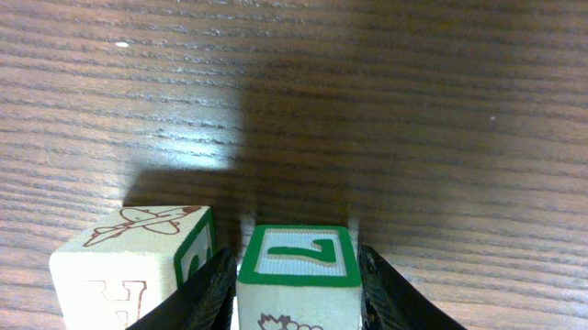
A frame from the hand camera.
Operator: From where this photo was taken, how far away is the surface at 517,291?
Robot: 0.100 meters
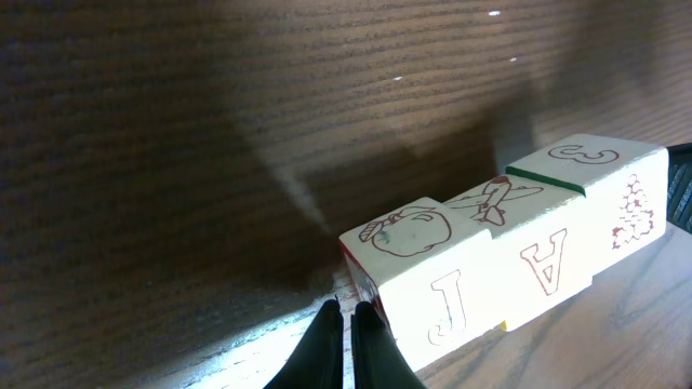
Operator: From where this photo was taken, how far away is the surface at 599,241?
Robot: 0.096 meters
